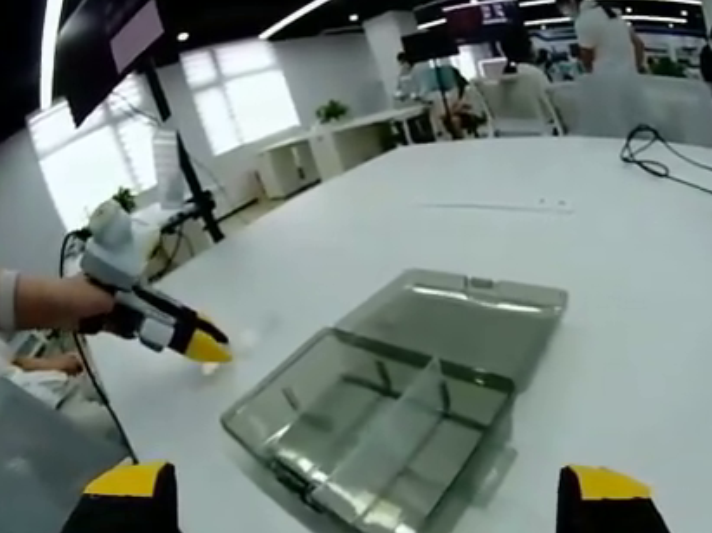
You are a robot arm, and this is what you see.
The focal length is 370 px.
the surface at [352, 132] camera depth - 381.8cm
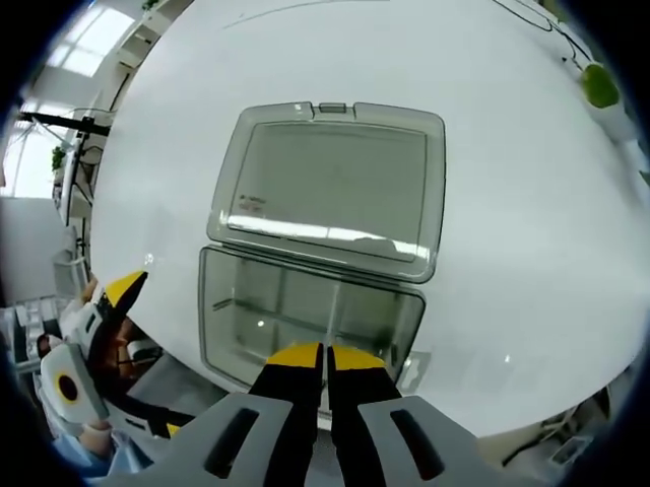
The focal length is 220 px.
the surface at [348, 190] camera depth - 13.8cm
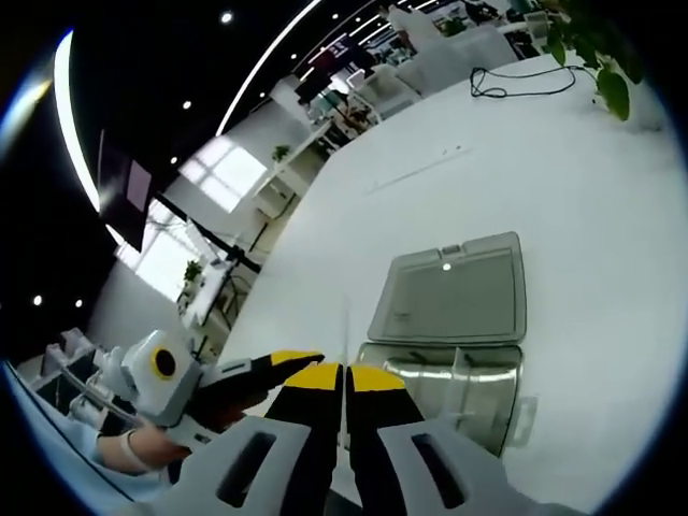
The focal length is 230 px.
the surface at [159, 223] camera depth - 337.5cm
